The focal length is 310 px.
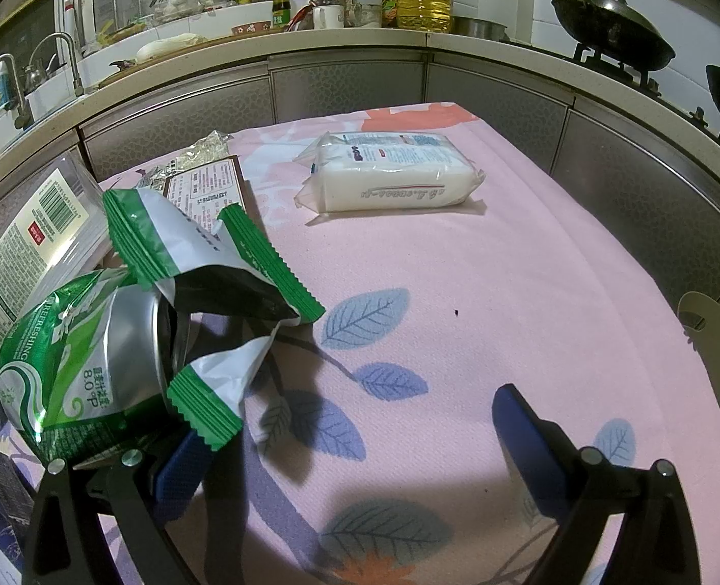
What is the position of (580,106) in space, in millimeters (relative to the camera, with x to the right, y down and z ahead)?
(347, -301, 343)

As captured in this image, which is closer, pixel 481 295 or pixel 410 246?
pixel 481 295

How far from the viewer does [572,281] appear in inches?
5.87

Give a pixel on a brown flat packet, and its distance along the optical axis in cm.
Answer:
(206,187), 17.3 cm

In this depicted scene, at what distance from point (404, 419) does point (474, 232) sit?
0.119 m

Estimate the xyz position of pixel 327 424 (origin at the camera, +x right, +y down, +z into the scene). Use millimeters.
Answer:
(-12, 48, 108)

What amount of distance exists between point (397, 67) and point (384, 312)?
672mm

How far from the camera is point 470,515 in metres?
0.083

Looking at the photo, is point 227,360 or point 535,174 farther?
point 535,174

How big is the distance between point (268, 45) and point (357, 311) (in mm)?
554

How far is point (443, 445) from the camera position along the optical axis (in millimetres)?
101

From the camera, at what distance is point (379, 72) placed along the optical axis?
0.562 metres

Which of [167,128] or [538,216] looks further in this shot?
[167,128]

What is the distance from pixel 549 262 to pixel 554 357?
64 mm

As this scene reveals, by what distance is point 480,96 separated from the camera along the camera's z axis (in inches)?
20.24

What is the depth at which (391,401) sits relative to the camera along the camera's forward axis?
0.113m

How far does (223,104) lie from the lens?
46.4 cm

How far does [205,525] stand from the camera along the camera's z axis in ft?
0.261

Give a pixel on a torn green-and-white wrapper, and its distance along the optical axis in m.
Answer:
[201, 284], 0.082 m
